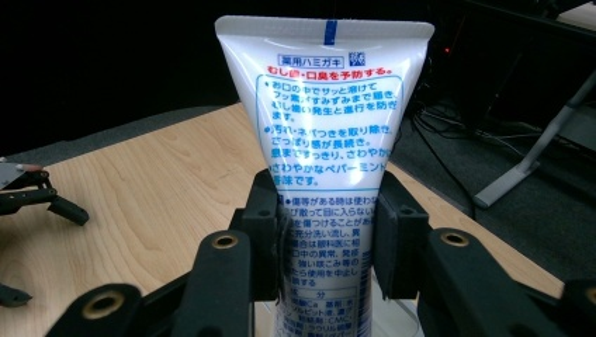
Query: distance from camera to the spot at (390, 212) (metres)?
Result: 0.075
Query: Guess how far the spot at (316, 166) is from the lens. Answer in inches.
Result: 3.2
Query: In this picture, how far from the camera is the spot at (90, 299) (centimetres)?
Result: 5.4
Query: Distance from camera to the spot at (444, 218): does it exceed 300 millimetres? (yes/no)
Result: Yes
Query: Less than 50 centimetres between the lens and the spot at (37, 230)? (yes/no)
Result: Yes
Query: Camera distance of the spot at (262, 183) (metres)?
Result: 0.088
